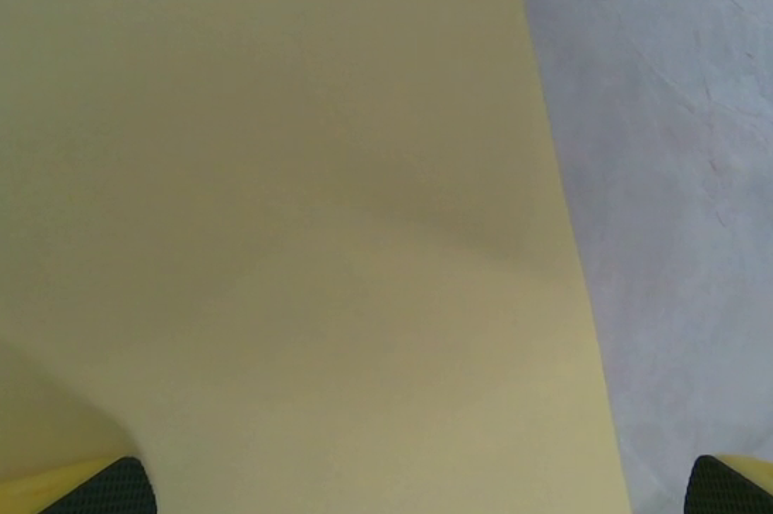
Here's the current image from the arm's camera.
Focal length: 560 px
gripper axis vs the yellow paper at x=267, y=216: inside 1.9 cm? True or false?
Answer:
False
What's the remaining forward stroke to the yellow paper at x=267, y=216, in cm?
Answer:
2.4
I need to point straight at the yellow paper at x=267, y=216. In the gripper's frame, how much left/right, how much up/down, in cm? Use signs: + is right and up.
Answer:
[-2.5, 3.9]
